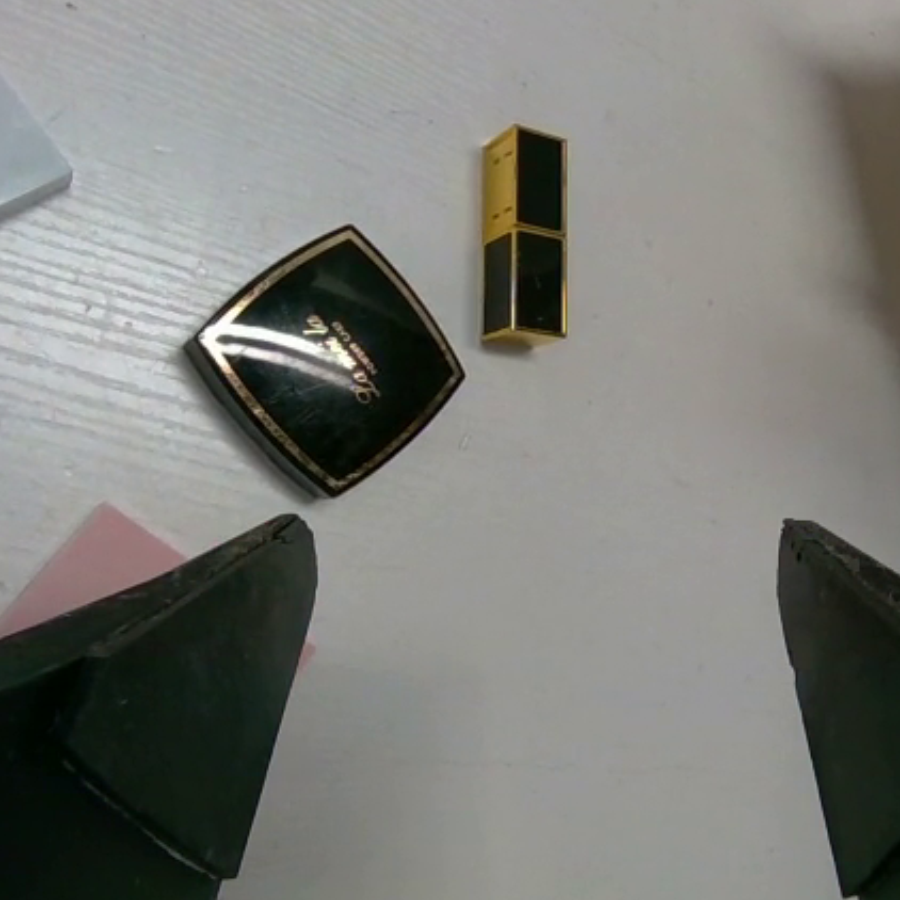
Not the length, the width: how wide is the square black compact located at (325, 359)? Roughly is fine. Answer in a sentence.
To fit around the square black compact located at (325, 359), the fingers should spread 66 millimeters.
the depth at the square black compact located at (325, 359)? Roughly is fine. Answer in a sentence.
The square black compact located at (325, 359) sits 249 millimeters from the camera.
